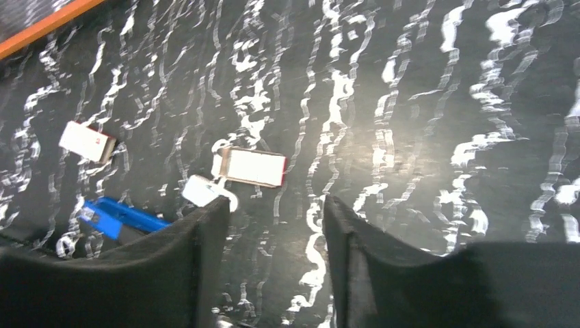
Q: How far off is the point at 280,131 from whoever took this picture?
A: approx. 370mm
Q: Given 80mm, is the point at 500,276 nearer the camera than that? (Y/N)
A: Y
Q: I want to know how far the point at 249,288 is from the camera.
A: approx. 364mm
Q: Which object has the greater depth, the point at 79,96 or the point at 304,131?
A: the point at 79,96
